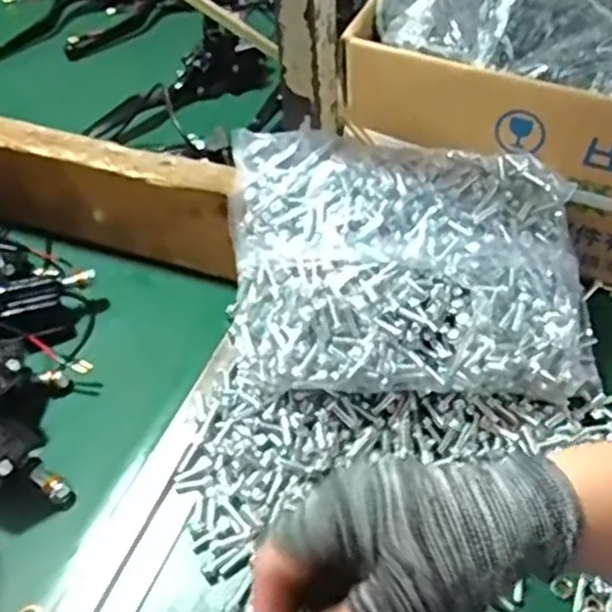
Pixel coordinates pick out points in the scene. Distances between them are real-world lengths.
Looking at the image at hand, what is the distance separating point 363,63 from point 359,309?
19.0cm

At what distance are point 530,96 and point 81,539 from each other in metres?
0.404

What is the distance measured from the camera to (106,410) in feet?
1.648

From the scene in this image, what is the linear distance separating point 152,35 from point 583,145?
0.490 m

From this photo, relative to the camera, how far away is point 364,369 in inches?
17.08

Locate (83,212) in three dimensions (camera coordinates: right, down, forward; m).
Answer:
(-0.174, -0.073, 0.575)

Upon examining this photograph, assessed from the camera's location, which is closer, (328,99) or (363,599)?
(363,599)

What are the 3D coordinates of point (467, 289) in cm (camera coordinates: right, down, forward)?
(10.2, -1.0, 44.0)

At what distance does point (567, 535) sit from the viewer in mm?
270

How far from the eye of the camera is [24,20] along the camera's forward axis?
888mm

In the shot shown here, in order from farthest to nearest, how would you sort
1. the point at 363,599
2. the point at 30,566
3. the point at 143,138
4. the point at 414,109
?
the point at 143,138, the point at 414,109, the point at 30,566, the point at 363,599

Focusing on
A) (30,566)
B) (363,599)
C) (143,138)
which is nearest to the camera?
(363,599)

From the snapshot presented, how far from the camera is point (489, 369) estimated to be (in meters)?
0.431

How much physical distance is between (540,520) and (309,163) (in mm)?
288

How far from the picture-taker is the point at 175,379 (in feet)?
1.682

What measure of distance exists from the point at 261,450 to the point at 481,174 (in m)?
0.235

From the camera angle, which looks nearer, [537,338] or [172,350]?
[537,338]

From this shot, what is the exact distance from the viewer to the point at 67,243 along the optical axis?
0.608 metres

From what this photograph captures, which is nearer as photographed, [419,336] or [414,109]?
[419,336]

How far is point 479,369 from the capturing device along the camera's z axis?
0.429 meters

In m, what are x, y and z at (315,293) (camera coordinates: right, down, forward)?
(0.006, -0.008, 0.444)

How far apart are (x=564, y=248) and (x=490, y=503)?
25.4 cm

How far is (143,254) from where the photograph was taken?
0.586m
